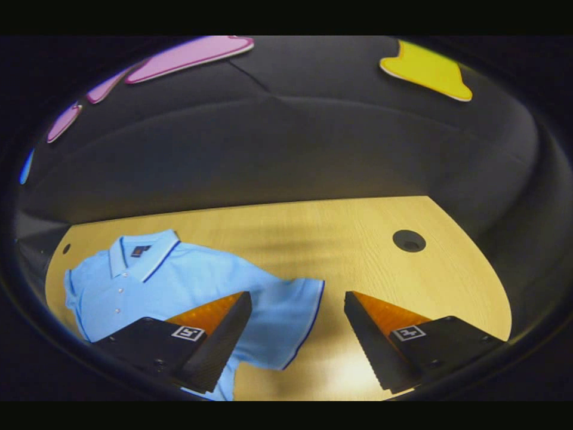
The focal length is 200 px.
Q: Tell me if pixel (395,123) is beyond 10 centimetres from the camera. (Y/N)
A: Y
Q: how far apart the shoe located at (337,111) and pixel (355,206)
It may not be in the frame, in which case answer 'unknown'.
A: unknown
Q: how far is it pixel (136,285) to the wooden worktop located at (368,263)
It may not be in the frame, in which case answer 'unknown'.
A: Approximately 31.2 centimetres
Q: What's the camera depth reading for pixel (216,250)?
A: Approximately 25.0 centimetres
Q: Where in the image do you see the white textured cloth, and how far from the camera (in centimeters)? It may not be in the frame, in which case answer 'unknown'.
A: unknown
